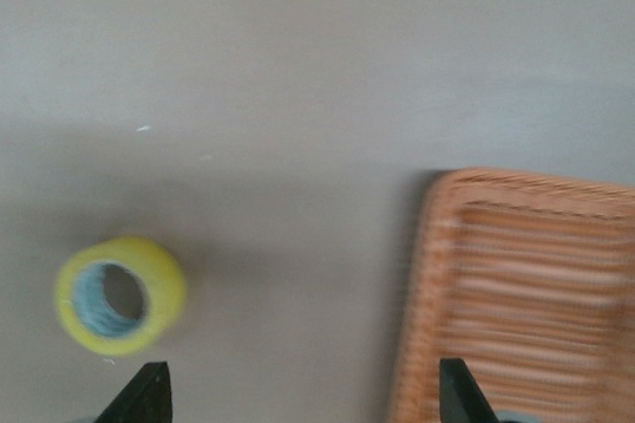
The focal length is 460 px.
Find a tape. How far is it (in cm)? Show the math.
Position in the image: (90, 320)
Opposite edges: (59, 319), (182, 273)
Size in pixels = √((182 - 59)² + (319 - 273)²) = 131 px
Real size ≈ 12.4 cm
Distance from the camera = focal length × real size / size in pixels = 460 × 12.4 / 131 = 43.5 cm
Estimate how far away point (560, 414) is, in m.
0.464
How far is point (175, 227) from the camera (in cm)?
46.8
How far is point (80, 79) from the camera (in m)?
0.456
